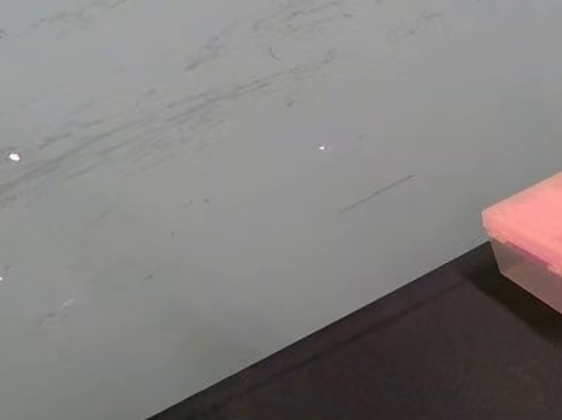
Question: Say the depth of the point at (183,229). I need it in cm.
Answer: 67.4 centimeters.

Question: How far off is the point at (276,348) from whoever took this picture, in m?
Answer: 0.719 meters.

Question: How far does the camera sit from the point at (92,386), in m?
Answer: 0.707 meters.

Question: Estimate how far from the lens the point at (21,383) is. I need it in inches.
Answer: 27.2 inches.

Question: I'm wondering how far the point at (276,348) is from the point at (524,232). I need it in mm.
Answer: 429 millimeters.

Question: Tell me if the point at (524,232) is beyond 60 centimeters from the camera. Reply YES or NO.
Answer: NO.

